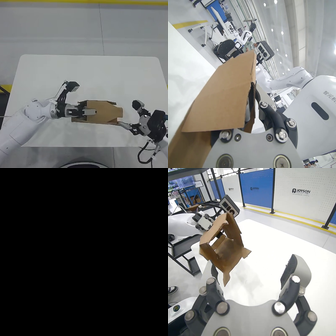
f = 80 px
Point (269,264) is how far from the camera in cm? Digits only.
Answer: 40
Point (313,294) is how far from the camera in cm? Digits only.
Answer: 28
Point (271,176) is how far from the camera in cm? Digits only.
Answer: 182
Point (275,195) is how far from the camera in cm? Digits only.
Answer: 203
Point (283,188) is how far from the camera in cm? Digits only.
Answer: 180
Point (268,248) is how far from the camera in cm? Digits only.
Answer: 48
